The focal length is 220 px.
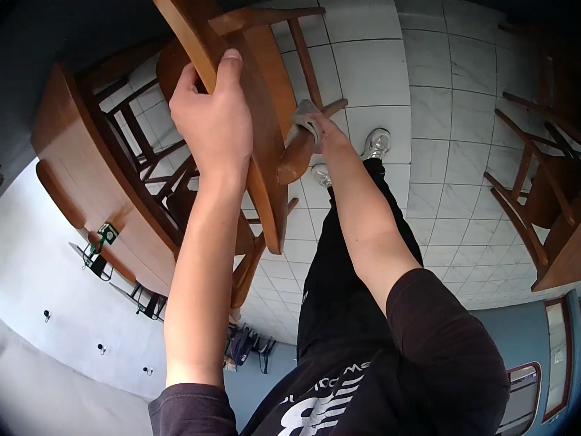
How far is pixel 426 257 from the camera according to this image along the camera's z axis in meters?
1.57

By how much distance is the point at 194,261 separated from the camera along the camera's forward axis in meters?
0.20

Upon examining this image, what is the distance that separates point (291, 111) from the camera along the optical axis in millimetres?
500

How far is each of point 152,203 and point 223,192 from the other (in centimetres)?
49.2

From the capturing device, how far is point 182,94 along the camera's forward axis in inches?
6.56

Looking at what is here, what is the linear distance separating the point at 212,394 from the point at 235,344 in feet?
12.43

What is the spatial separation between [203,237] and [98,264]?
2.44 metres

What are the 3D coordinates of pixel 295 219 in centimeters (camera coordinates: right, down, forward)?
(3.3, 1.0, 142.6)

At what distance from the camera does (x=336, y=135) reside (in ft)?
1.44

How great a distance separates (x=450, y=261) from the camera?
1.49 m

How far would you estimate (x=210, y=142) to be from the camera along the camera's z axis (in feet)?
0.58

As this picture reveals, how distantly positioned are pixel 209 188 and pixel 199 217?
0.093ft

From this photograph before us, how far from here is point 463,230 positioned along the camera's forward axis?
1.28 m

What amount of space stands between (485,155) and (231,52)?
1439 mm

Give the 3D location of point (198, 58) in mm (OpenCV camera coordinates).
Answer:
(-79, -142, 148)

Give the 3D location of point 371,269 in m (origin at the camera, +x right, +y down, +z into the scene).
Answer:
(0.117, 0.074, 0.302)

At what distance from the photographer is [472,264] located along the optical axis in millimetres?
1454
